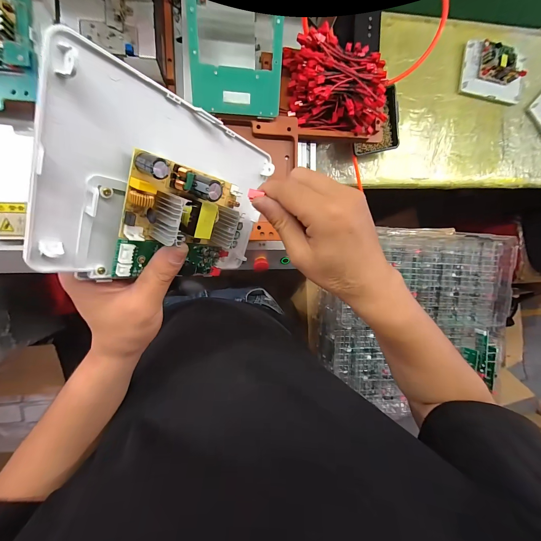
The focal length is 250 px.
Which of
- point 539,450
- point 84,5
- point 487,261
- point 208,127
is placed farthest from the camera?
point 487,261

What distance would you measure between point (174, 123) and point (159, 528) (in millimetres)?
286

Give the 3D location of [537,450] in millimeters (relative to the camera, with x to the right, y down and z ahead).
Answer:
(251, 169, 240)

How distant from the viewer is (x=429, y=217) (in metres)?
1.380

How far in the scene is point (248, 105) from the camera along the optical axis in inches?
15.24

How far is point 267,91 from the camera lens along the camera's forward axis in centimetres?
37.7

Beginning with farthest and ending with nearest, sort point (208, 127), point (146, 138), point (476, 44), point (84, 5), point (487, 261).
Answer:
point (476, 44), point (487, 261), point (84, 5), point (208, 127), point (146, 138)

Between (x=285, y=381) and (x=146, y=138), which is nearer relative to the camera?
(x=146, y=138)

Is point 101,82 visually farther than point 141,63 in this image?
No

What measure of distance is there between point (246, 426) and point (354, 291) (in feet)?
0.528

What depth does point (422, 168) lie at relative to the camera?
67.2 centimetres

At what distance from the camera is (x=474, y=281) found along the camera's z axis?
1.794ft

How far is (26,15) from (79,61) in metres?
0.383

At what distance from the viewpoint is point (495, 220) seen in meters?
1.178

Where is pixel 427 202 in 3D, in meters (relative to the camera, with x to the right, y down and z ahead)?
(0.823, -0.356, 1.335)

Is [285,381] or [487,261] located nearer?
[285,381]

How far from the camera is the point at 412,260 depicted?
53.2cm

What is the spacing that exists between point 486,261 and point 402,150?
33.5 centimetres

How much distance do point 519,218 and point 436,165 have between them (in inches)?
29.98

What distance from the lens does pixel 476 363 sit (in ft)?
1.764

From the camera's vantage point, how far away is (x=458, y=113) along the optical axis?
2.214 feet

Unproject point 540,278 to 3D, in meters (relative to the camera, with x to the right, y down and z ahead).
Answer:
(1.136, 0.033, 1.071)

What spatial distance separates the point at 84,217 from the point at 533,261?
1.547 metres
